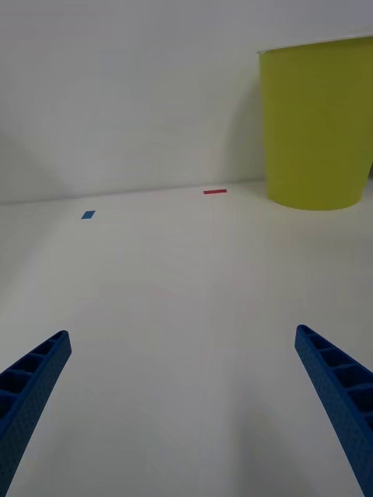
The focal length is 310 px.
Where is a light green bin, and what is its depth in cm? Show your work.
Pixel: (318, 124)
Edge pixels: (316, 43), (316, 210)
Size in pixels = 210 − 43 = 167 px
Physical size ≈ 22.9 cm
Distance = focal length × physical size ÷ size in pixels = 310 × 22.9 ÷ 167 = 42.5 cm
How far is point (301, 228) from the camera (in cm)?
44.1
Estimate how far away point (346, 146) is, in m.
0.430
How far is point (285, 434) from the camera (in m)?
0.195
